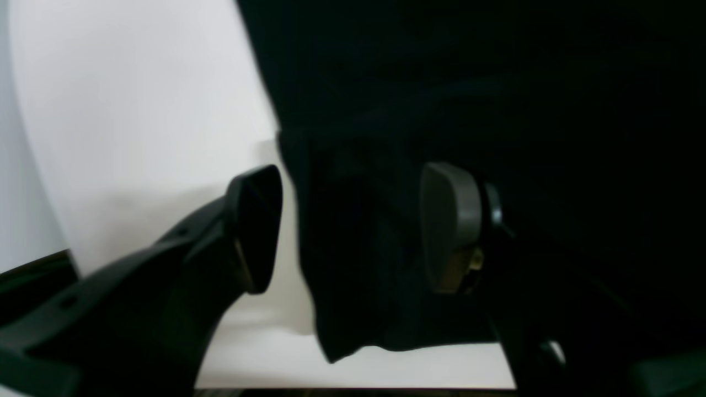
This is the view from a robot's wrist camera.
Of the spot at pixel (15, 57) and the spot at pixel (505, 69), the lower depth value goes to the spot at pixel (505, 69).
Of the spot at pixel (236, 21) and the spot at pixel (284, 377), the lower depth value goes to the spot at pixel (236, 21).
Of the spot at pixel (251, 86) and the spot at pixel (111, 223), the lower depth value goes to the spot at pixel (251, 86).
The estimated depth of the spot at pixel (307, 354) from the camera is 226 millimetres.
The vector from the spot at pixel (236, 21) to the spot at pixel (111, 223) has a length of 189 millimetres.
